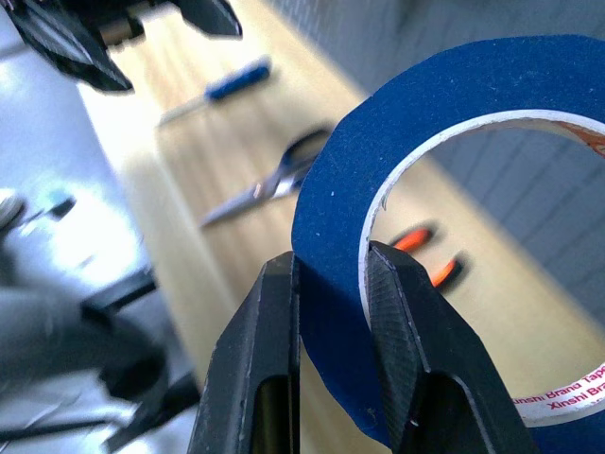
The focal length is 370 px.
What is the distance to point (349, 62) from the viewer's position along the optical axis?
0.43m

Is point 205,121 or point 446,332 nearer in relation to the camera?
point 446,332

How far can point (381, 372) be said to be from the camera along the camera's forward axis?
75mm

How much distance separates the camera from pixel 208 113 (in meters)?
0.43

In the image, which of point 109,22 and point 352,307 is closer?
point 352,307

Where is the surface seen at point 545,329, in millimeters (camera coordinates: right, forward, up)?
(194, 285, -80)

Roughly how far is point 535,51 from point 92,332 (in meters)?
0.52

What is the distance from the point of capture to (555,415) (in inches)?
3.68

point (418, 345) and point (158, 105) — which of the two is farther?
point (158, 105)

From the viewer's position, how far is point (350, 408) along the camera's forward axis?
0.301ft

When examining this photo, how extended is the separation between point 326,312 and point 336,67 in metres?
0.41

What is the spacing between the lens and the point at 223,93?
436mm

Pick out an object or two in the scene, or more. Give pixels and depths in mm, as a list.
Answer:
- blue screwdriver [218, 88]: 435 mm

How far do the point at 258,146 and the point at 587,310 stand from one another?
1.074 ft

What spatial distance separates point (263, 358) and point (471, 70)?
0.09 m

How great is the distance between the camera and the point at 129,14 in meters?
0.21

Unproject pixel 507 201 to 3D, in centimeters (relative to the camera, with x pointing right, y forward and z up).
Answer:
(17.7, 31.0, 2.0)

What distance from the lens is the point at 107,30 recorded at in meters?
0.21
